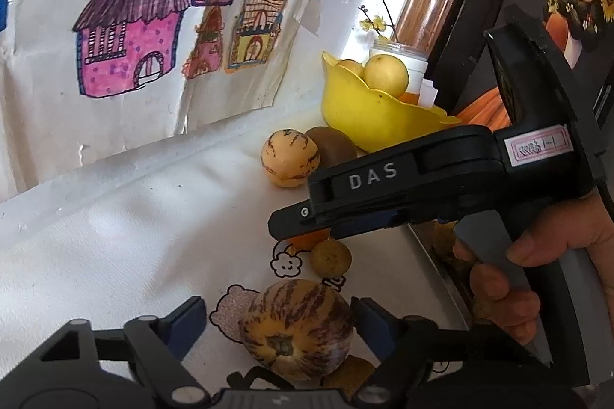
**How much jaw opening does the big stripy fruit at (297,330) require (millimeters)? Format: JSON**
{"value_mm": 49}

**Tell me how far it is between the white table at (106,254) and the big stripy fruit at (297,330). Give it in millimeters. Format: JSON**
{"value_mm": 119}

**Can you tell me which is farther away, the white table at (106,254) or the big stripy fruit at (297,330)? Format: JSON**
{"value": "white table"}

